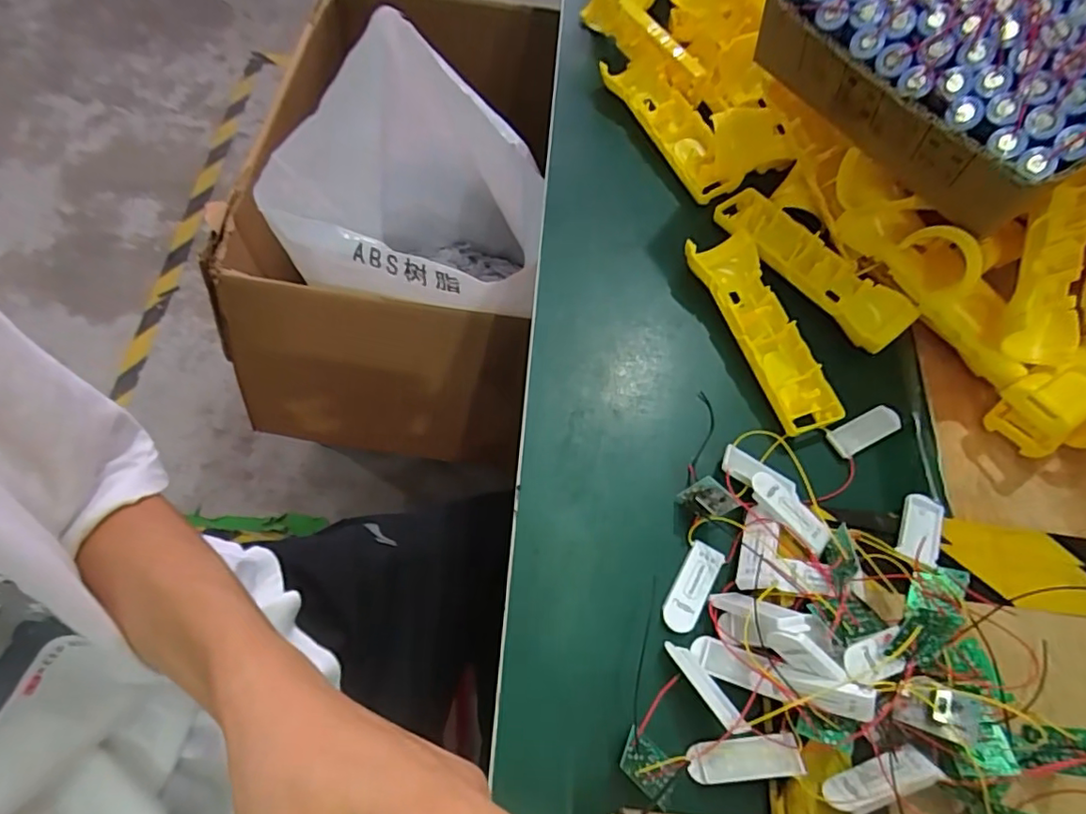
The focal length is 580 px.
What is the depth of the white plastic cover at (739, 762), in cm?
31.3
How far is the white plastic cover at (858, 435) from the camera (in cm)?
40.1
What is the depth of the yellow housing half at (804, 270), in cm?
44.0
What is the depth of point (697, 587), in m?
0.352
